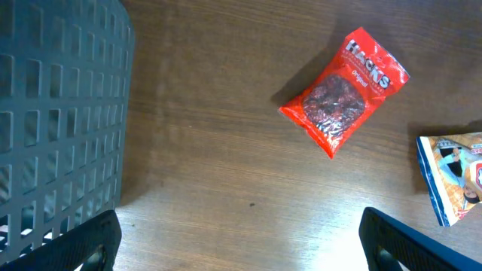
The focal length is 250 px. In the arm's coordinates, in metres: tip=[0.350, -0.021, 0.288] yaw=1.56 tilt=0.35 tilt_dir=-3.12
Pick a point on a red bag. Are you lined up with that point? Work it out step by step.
Red bag: pixel (364, 75)
Where the gripper would land: (243, 136)
Gap right in the image ≈ 0.174 m
Gap up in the image ≈ 0.093 m
Image right, in the arm's axes = (cos(yaw), sin(yaw)) = (cos(1.56), sin(1.56)) = (0.011, 1.000)
Image up, in the arm's axes = (-sin(yaw), cos(yaw)) = (-1.000, 0.011)
Move = gap right · image right + gap up · image up = 0.174 · (0.011, 1.000) + 0.093 · (-1.000, 0.011) = (-0.091, 0.175) m
Goal = tip + move = (0.350, -0.021) + (-0.091, 0.175) = (0.259, 0.154) m
Length of the move = √((-0.091)² + 0.175²) = 0.197 m
Lined up (within 0.02 m)? 0.197 ≥ 0.02, so no
